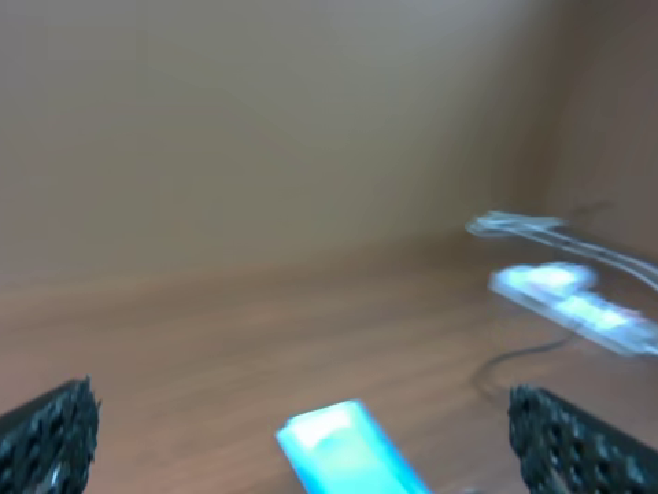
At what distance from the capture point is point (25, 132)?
19.17 inches

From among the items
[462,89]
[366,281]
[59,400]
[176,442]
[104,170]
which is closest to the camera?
[59,400]

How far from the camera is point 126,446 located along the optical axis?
13.20 inches

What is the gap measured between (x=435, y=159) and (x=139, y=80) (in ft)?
1.729

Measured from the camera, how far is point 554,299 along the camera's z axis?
0.611 m

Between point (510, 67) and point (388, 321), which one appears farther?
point (510, 67)

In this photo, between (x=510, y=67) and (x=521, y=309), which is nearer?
(x=521, y=309)

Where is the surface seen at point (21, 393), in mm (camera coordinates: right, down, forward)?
(-270, 128, 375)

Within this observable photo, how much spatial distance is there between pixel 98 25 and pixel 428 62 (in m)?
0.501

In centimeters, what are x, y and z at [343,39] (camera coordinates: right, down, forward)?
(2.0, -30.3, 64.9)

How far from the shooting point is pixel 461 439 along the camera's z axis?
1.236 feet

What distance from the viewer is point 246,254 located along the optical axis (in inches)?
27.40

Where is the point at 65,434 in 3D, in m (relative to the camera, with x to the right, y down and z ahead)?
(-0.050, 0.035, 0.081)

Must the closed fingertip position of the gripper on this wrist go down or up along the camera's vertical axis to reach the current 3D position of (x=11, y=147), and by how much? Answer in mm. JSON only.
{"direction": "up", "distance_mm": 146}

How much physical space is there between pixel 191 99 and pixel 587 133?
0.819 meters

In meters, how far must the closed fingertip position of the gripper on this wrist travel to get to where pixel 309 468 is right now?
0.267

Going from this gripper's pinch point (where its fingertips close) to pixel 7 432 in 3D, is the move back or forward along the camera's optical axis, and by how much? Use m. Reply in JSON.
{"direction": "back", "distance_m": 0.029}

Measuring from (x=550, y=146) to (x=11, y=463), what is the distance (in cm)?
111.2

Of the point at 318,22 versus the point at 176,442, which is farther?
the point at 318,22

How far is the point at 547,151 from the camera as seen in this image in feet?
3.294

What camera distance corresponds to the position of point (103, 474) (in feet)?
1.018

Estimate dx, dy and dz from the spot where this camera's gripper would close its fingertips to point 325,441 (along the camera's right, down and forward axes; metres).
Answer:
(0.002, 0.120, 0.257)

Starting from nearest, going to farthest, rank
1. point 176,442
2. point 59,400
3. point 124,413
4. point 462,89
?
1. point 59,400
2. point 176,442
3. point 124,413
4. point 462,89

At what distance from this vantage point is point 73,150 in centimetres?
51.9

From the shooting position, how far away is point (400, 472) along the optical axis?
331mm

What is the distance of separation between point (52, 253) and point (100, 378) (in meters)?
0.229

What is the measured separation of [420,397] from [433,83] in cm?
55.3
